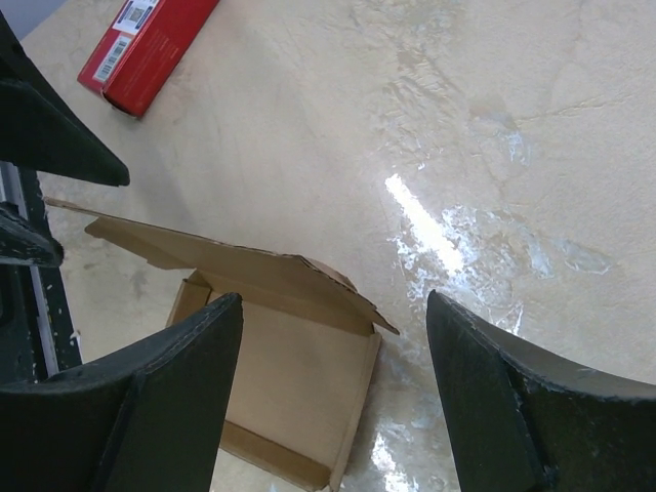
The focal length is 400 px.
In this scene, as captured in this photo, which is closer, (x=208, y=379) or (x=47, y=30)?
(x=208, y=379)

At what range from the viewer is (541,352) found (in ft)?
0.29

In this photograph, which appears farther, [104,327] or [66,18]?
[66,18]

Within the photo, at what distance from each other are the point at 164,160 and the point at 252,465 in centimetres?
24.9

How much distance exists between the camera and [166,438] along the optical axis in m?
0.08

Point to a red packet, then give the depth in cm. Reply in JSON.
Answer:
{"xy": [149, 46], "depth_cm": 34.5}

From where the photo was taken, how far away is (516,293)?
0.22 m

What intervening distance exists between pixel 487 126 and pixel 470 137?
1.2 centimetres

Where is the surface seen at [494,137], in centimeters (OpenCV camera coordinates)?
(9.8, -7.1, 24.9)

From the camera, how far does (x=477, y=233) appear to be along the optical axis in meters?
0.24

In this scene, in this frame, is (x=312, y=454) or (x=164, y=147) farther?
(x=164, y=147)

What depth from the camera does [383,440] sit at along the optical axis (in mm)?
221

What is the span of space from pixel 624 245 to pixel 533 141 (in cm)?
7.7

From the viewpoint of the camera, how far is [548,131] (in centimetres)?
23.9

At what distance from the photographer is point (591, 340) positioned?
20.2 centimetres

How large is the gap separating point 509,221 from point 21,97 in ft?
0.89

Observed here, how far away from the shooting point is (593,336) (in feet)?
0.66

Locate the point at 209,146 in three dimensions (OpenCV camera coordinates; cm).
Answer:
(-10.3, -8.7, 32.9)
